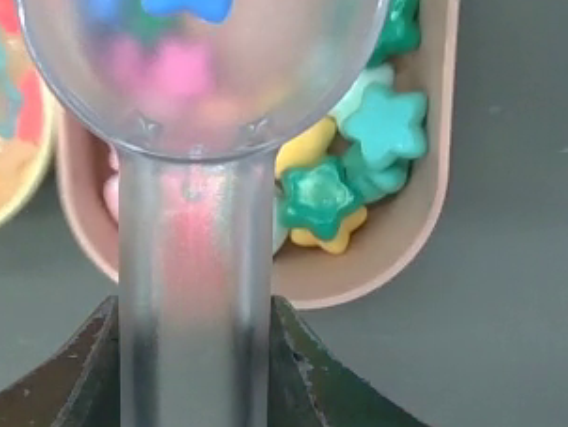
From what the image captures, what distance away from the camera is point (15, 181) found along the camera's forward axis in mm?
204

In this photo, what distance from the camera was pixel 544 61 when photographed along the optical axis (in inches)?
9.20

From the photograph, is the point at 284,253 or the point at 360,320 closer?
the point at 284,253

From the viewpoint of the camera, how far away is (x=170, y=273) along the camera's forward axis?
116 mm

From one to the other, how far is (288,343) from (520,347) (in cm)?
17.0

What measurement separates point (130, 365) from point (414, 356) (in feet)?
0.53

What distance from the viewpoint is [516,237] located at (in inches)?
9.88

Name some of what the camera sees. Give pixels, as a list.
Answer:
- clear plastic scoop (198, 100)

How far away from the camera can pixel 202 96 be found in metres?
0.11

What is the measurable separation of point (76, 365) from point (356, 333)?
164 mm

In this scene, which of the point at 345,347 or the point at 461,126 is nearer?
the point at 461,126

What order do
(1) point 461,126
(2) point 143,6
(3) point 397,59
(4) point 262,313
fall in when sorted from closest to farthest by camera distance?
(2) point 143,6
(4) point 262,313
(3) point 397,59
(1) point 461,126

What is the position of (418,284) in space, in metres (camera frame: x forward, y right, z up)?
(0.254, 0.045, -0.024)

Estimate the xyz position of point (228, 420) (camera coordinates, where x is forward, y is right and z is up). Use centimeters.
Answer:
(12.3, -0.9, -3.5)

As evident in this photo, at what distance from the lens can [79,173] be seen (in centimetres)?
19.7

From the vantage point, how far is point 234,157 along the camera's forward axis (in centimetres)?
11.1

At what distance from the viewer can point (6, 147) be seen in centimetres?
20.9

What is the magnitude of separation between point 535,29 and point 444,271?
0.08 meters
